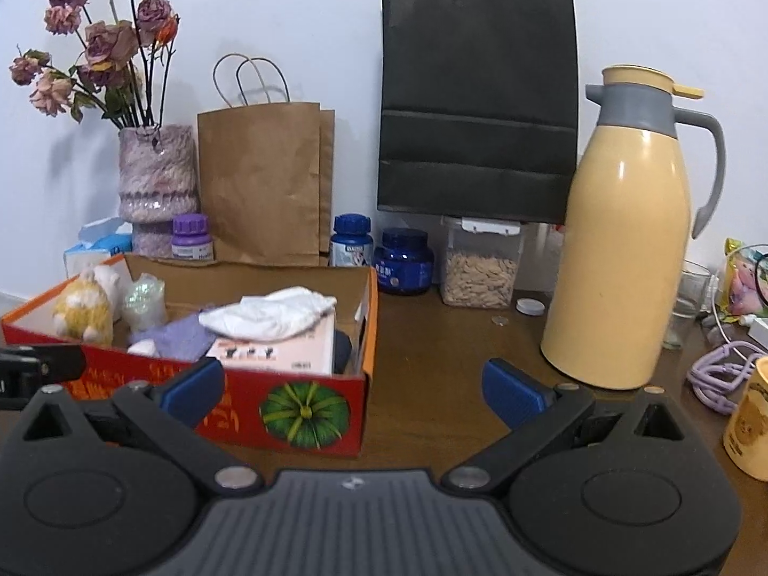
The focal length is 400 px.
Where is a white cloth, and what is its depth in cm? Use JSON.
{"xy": [274, 316], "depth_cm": 30.4}
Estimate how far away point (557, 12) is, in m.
0.370
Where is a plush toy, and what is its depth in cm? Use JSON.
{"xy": [81, 309], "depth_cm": 26.8}
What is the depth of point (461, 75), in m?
0.432
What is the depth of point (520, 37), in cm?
39.9
